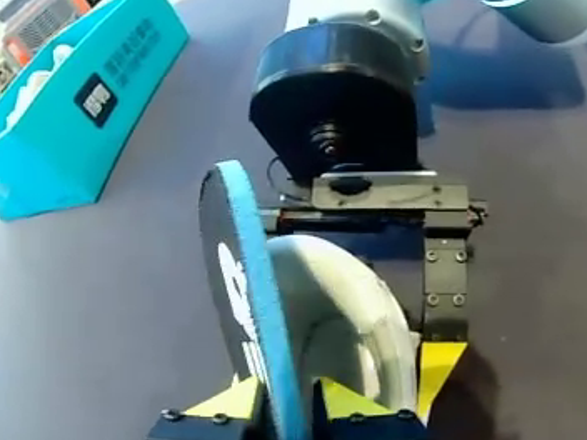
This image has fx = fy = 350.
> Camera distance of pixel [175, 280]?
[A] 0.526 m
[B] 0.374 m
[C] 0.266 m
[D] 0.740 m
C
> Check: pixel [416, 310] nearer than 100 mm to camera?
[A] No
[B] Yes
A
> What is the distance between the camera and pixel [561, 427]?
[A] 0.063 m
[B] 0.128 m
B
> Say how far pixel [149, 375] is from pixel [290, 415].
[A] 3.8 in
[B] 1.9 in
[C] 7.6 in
C
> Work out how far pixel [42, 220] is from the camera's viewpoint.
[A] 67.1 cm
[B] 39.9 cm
B
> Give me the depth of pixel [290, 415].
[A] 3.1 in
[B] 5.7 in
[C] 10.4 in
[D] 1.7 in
A
